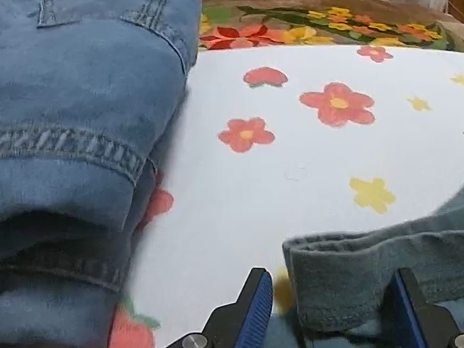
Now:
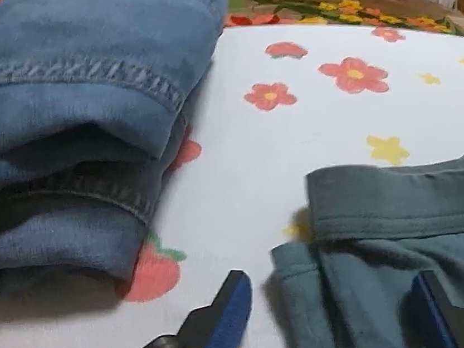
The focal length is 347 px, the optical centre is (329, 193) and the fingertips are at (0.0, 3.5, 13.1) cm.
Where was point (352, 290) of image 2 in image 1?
out of view
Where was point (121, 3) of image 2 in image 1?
[76, 51]
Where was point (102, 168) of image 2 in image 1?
[62, 244]
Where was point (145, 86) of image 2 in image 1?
[96, 155]
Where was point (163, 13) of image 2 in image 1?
[119, 61]
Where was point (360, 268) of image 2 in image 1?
out of view
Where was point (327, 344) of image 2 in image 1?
out of view
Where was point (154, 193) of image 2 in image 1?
[123, 258]
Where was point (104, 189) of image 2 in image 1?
[69, 263]
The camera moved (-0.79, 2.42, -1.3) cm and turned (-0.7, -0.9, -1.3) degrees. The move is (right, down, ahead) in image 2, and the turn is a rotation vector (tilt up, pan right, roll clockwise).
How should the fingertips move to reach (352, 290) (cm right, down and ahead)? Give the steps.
Same point in image 1: out of view, so can't triangulate
Estimated depth ≈ 12.1 cm
Right of the camera = (x - centre x) * depth / focal length = (352 - 329) * 12.1 / 347 = 0.8 cm
Down from the camera = (y - centre y) * depth / focal length = (290 - 193) * 12.1 / 347 = 3.4 cm
From the fingertips = (right, down, depth) - fingertips = (0.8, 3.4, 12.1) - (0.0, 3.5, 13.1) = (0.8, -0.1, -1.0) cm
Would the fingertips close on that exact spot? yes
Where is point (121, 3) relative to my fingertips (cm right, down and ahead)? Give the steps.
Same point in image 1: (76, 51)
Lens distortion: too large to triangulate
Estimated depth ≈ 11.7 cm
Right of the camera ≈ -9.4 cm
Down from the camera ≈ -8.6 cm
From the fingertips = (right, down, depth) - fingertips = (-9.4, -8.6, 11.7) - (0.0, 3.5, 13.1) = (-9.4, -12.1, -1.4) cm
Would the fingertips close on that exact spot? no
